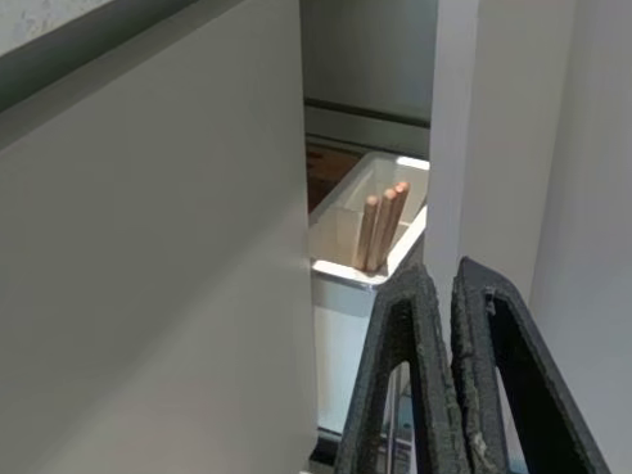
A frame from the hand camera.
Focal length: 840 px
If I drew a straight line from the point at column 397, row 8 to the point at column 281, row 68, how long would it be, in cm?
31.0 cm

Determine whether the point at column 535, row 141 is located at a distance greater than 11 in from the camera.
yes

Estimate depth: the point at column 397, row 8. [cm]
70.8 cm

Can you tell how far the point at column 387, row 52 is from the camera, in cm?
73.0 cm

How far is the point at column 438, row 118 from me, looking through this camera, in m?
0.420 m

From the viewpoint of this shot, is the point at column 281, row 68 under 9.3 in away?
no

